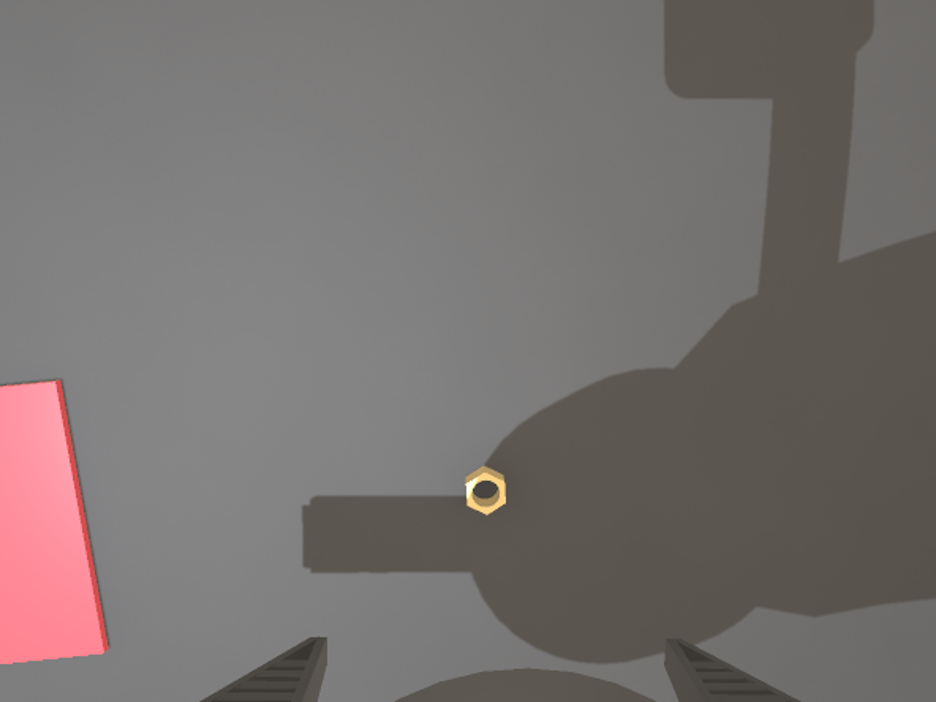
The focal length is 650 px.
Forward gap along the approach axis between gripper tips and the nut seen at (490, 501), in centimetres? 2.8 cm
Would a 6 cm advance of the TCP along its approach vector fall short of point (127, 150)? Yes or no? no
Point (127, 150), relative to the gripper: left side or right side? left
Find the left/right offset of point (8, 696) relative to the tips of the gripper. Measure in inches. 4.9 in to the left
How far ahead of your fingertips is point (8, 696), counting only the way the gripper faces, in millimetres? 29 mm
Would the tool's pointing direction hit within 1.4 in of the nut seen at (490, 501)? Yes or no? yes
